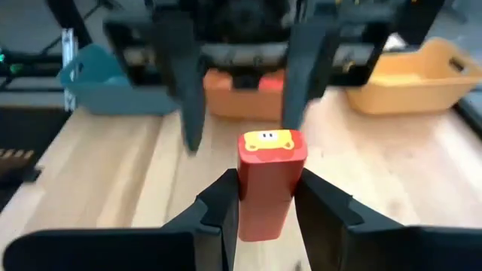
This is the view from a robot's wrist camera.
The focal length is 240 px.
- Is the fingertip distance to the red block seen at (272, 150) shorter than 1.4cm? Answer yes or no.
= no
